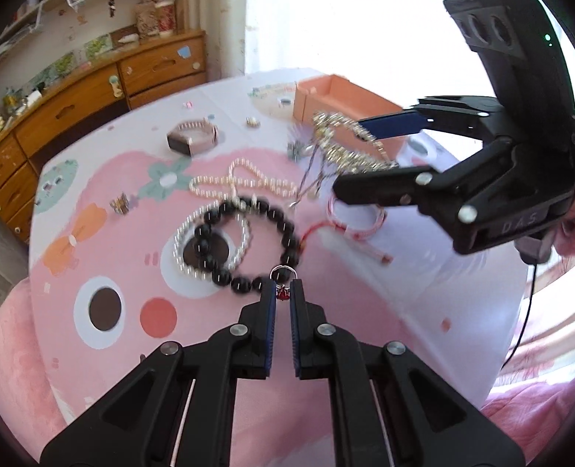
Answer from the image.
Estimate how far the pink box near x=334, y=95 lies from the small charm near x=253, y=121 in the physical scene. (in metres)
About 0.187 meters
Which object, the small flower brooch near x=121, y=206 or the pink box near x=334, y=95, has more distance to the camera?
The pink box
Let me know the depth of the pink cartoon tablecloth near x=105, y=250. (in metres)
About 0.171 meters
